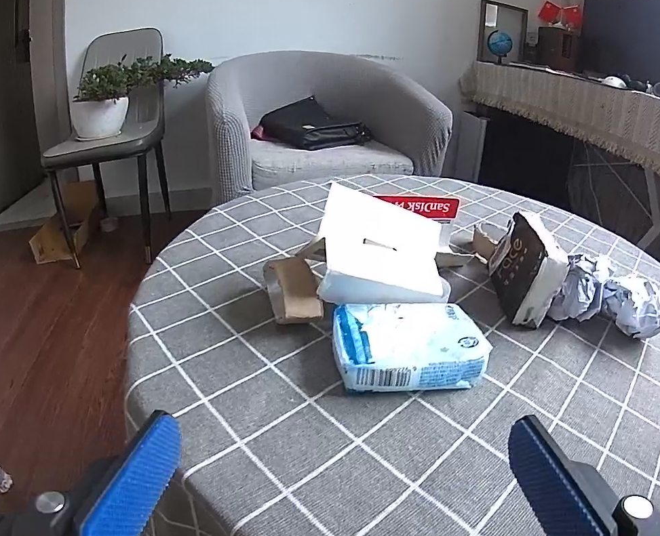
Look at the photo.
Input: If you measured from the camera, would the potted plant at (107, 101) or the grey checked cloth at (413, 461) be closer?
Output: the grey checked cloth
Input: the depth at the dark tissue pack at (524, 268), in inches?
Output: 9.6 in
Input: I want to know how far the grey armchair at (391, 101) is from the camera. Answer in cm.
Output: 131.0 cm
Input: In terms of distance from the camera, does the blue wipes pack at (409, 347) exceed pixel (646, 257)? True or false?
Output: false
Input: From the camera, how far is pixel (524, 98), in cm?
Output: 127.6 cm
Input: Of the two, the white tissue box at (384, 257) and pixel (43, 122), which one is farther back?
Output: pixel (43, 122)
